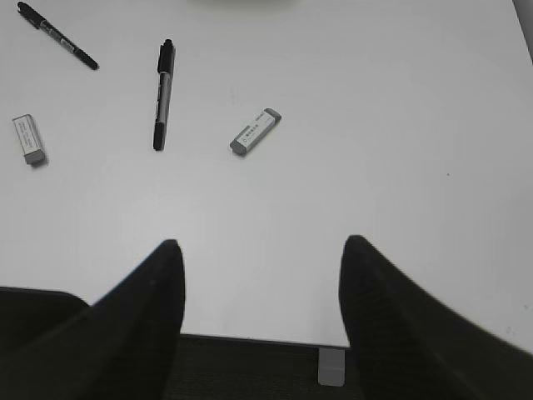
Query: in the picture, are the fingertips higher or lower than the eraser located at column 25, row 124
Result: lower
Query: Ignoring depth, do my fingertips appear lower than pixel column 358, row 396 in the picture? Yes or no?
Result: no
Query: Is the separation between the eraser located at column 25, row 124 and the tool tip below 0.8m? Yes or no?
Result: yes
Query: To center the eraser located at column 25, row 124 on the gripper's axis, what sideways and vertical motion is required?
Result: left 0.219m, down 0.036m
